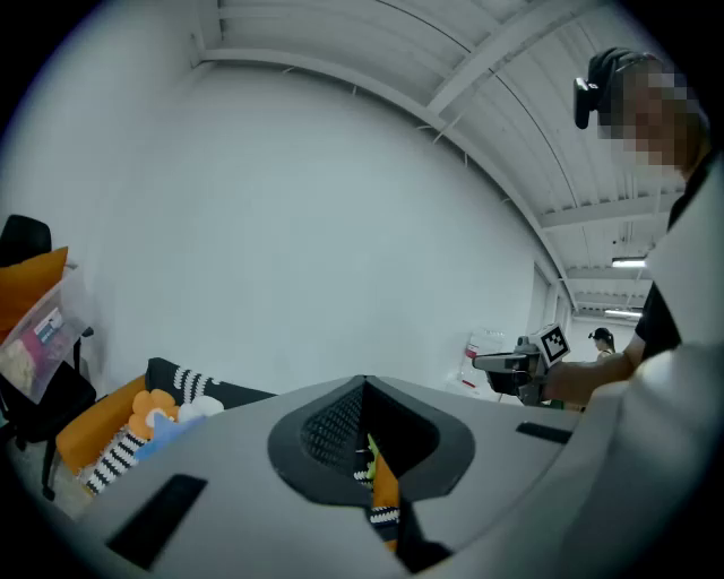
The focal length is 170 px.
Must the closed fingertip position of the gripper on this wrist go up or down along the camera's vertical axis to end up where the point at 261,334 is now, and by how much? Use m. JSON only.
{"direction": "down", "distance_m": 0.169}

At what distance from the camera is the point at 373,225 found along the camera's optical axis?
98.7 centimetres

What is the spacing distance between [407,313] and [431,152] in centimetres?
135.7

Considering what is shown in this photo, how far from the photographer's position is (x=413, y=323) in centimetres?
108.6

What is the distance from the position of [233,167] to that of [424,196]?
1249mm

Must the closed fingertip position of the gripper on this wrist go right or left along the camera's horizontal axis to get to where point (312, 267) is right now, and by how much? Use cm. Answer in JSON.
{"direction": "left", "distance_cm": 26.1}

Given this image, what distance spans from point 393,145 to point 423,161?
0.908 ft

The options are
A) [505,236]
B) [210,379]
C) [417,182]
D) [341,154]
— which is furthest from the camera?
[505,236]

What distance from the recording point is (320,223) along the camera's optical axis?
88.2 cm

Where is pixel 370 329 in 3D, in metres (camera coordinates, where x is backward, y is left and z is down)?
(-0.985, -0.055, 0.230)

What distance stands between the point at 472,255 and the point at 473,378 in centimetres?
100.6

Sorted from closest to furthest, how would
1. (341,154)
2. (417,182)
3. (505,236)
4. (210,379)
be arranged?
(210,379) → (341,154) → (417,182) → (505,236)

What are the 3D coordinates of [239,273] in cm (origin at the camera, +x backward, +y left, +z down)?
(-74.8, 60.8, -8.7)

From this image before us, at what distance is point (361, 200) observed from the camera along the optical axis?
95.7 cm

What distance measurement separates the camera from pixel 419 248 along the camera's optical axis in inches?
43.20

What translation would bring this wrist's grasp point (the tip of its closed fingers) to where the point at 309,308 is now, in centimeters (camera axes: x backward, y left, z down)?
(-75.9, 27.8, 3.9)

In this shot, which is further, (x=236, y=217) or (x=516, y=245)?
(x=516, y=245)

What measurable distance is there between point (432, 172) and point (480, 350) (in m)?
1.439

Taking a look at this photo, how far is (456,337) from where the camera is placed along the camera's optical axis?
4.046 feet

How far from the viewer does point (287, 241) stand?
0.828 metres

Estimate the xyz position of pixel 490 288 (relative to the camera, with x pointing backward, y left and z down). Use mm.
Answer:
(-1393, -1222, -15)

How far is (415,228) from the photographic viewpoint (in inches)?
42.80

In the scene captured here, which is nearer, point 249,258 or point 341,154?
point 249,258

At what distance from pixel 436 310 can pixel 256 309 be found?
3.686 feet

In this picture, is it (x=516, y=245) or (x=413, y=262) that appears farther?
(x=516, y=245)

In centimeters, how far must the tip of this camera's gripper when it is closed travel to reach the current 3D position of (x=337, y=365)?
90.2

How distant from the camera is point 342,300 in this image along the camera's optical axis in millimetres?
927
